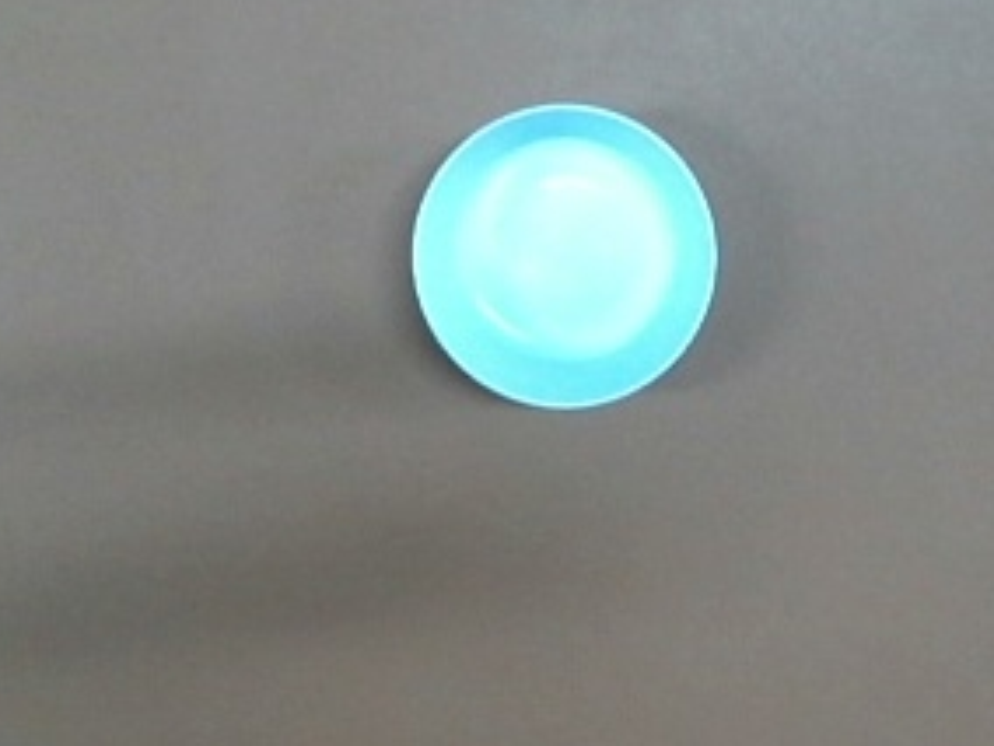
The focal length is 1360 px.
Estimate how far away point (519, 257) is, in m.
0.573
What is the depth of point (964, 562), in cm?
59.5
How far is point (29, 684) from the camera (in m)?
0.611
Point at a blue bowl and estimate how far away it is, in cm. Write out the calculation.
Location: (565, 236)
Opposite edges: (565, 106), (565, 408)
Size in pixels = 408 − 106 = 302 px
Real size ≈ 12.3 cm
Distance from the camera = focal length × real size ÷ size in pixels = 1360 × 12.3 ÷ 302 = 55.4 cm
